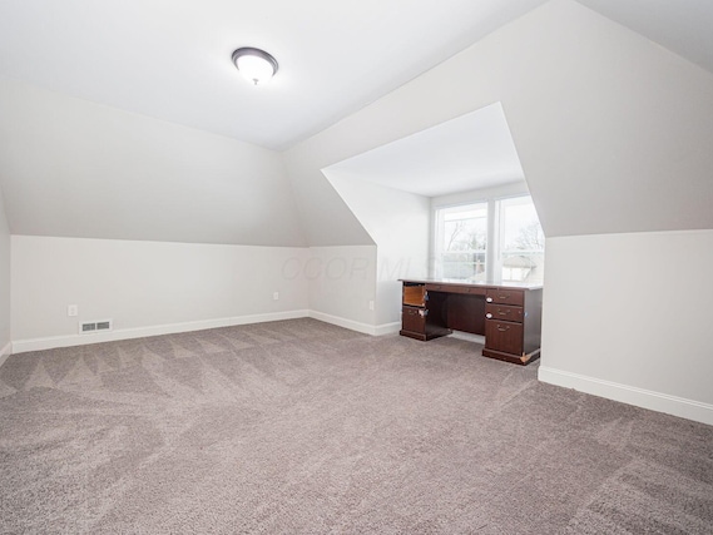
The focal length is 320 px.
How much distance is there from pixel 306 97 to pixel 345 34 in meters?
0.83

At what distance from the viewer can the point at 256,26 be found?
6.20 ft

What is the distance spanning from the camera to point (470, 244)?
15.4ft

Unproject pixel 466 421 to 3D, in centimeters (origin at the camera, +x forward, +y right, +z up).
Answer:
(209, 72, -101)

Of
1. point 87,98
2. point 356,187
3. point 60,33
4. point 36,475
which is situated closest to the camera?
point 36,475

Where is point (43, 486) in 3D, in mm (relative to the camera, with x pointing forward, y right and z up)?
(1463, -1411, -989)

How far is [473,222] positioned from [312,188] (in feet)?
7.72

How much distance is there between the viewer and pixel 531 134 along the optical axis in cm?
227

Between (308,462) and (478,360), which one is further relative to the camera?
(478,360)

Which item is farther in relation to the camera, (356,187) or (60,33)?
(356,187)

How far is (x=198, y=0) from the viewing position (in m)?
1.69

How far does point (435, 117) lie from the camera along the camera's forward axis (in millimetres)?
2533

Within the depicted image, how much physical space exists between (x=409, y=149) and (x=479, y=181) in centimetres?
139

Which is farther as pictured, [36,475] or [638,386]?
[638,386]

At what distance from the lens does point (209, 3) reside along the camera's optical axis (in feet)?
5.62

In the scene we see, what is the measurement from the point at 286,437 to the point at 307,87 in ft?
8.18

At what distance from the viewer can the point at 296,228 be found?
5.29m

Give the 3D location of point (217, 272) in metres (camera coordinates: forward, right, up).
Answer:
(4.87, -2.09, -0.08)

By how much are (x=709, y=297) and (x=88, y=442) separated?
12.9 ft

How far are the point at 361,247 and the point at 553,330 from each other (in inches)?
105

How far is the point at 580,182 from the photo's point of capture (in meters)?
2.34

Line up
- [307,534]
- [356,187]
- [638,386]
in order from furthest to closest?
[356,187], [638,386], [307,534]

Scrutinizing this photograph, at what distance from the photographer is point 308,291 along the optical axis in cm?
584
